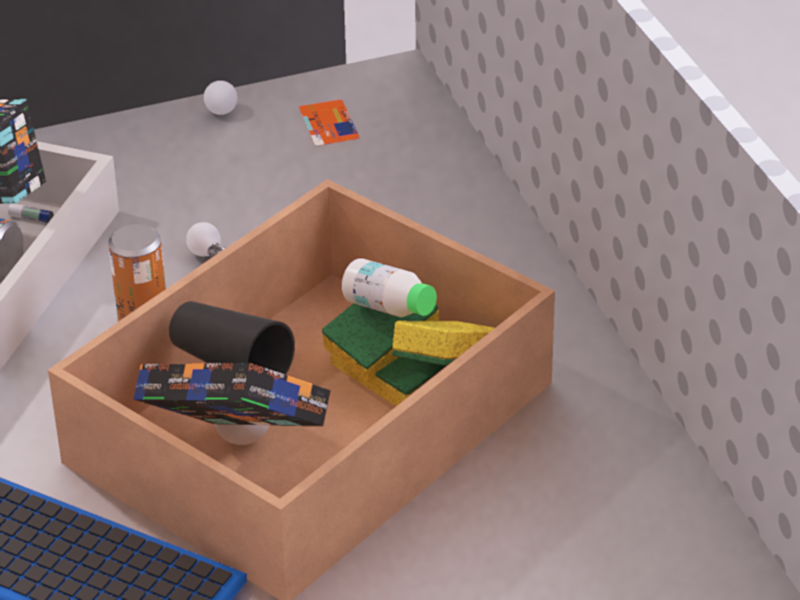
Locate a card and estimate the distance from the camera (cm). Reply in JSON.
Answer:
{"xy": [329, 122], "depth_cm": 268.4}

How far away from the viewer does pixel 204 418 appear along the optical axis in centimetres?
218.6

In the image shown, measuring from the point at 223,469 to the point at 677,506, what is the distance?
1.458ft

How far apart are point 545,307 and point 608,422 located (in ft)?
0.442

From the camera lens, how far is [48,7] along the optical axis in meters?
3.000

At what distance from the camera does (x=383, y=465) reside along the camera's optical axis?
2110 mm

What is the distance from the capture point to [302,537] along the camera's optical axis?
2.048 m

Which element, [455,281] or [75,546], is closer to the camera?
[75,546]

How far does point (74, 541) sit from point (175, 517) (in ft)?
0.316

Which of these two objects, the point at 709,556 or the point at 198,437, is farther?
the point at 198,437

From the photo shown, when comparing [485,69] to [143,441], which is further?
[485,69]

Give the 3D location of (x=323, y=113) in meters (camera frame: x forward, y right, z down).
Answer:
(2.699, -0.091, -0.222)

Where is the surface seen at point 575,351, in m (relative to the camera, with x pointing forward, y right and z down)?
(2.349, 0.182, 0.053)

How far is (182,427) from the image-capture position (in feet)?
7.420

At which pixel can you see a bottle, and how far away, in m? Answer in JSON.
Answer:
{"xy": [387, 289], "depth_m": 2.237}

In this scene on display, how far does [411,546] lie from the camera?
2.131 m

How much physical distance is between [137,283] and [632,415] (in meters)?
0.516

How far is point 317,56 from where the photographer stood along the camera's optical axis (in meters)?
3.198

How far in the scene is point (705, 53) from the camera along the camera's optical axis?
14.138ft
